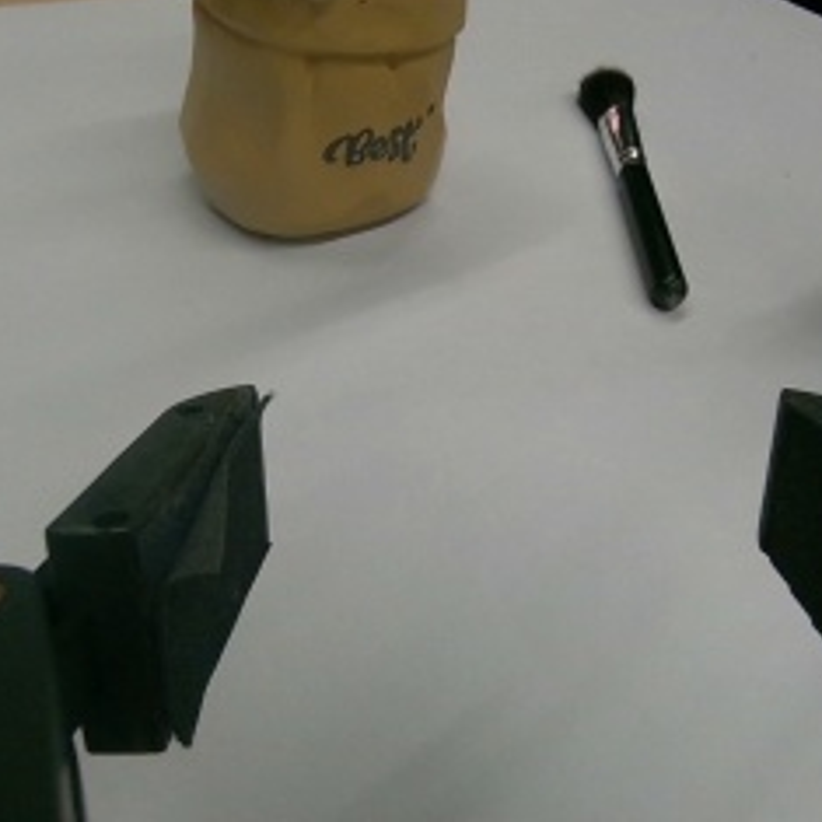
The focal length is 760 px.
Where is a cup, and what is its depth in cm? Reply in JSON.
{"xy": [323, 124], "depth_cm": 21.0}
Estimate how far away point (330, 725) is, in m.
0.139
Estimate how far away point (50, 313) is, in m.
0.201
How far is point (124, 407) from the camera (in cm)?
18.3
